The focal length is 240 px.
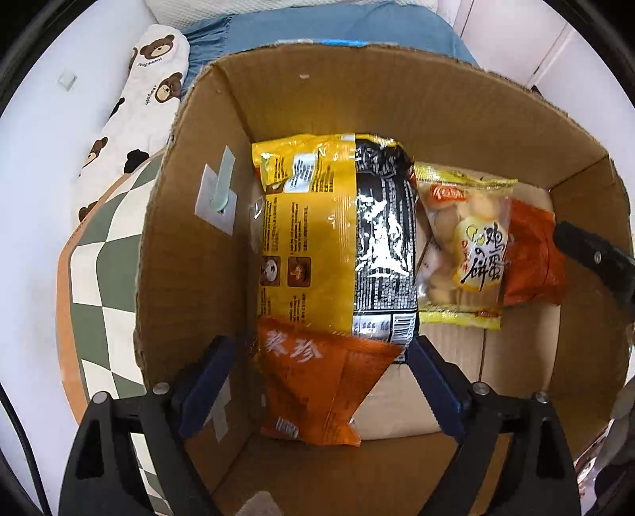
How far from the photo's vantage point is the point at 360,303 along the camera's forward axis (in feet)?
0.46

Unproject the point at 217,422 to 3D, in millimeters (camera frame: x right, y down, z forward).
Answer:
(-62, 94, 118)

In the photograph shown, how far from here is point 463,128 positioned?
5.02 inches

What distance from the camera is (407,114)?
0.414 ft

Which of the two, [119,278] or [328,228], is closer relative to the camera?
[328,228]

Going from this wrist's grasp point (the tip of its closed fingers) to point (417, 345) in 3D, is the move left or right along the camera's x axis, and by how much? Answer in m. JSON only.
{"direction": "right", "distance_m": 0.045}

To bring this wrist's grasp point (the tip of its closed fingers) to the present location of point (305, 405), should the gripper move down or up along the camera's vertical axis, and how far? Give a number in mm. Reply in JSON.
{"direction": "down", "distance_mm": 50}

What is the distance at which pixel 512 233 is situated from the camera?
151 mm

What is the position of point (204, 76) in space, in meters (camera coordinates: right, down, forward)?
(-0.058, -0.098, 0.085)

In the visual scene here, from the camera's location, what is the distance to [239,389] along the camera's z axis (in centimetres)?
15.4

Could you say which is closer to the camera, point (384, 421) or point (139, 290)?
point (139, 290)

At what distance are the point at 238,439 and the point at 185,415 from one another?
0.11m

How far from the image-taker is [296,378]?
0.13 m

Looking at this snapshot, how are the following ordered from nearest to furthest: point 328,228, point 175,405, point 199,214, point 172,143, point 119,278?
1. point 175,405
2. point 172,143
3. point 199,214
4. point 328,228
5. point 119,278

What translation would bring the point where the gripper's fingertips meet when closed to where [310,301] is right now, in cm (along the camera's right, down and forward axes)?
(-0.5, -1.6, 1.1)

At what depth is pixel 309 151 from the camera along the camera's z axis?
0.485 ft

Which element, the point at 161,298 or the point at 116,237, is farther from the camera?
the point at 116,237

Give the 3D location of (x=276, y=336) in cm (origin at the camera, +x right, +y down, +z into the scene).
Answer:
(-2.5, 4.0, 13.9)

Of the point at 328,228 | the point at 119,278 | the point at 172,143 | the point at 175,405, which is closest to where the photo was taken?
the point at 175,405

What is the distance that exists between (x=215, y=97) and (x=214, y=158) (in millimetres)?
37

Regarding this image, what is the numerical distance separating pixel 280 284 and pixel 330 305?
0.03 metres

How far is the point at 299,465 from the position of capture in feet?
0.43

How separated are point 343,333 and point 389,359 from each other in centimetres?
3.2

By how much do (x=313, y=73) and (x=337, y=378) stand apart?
0.568 feet

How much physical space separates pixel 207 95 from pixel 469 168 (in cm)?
20.9

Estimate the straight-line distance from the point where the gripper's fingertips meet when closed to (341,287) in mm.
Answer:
29

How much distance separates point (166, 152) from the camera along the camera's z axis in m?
0.08
